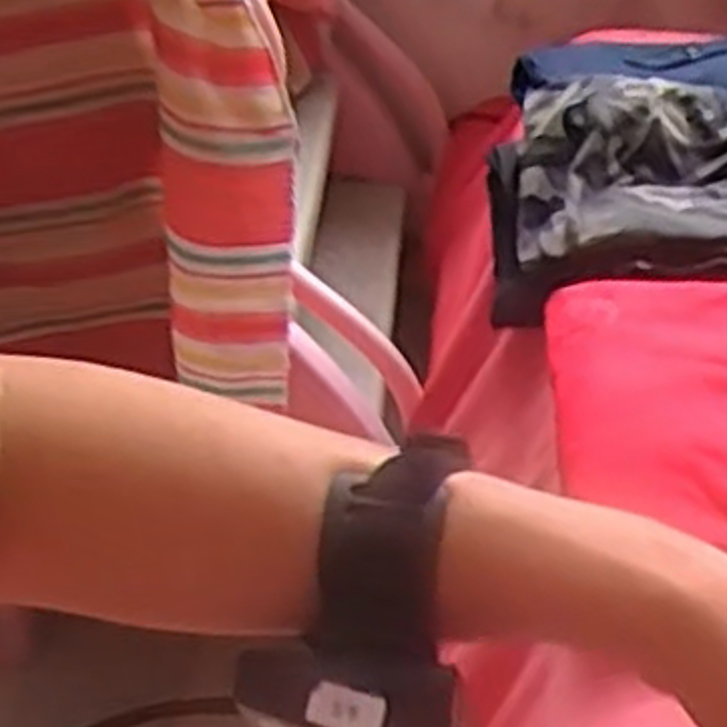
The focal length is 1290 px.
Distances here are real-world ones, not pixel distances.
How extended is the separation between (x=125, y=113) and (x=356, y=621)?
1.744 ft

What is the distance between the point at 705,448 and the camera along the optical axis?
682 mm

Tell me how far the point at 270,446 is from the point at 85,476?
55mm

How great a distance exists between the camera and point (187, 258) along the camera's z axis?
0.86 m

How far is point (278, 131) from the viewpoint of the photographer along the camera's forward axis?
2.718 ft

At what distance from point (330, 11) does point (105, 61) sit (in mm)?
425

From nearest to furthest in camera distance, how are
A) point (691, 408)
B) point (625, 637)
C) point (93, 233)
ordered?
1. point (625, 637)
2. point (691, 408)
3. point (93, 233)

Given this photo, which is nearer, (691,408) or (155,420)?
(155,420)

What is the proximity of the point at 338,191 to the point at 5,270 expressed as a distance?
0.52 m

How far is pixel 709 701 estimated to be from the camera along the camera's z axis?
0.38 m

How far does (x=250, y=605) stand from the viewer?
409mm

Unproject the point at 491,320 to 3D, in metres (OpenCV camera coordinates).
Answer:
(0.092, -0.031, 0.923)

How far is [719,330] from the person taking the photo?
2.505 ft

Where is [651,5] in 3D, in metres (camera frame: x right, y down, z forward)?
(0.295, -0.368, 1.296)

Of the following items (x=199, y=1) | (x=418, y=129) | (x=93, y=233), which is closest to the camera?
(x=199, y=1)

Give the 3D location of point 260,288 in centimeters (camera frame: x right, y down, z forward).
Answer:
(-6.8, -5.0, 87.2)

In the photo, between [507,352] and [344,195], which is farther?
[344,195]

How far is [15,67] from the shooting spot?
2.688ft

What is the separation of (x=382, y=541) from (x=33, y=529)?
0.10 m

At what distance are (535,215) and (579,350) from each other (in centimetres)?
15.7

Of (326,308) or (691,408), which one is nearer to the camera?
(691,408)

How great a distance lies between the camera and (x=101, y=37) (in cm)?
81.1

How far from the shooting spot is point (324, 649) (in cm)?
39.8
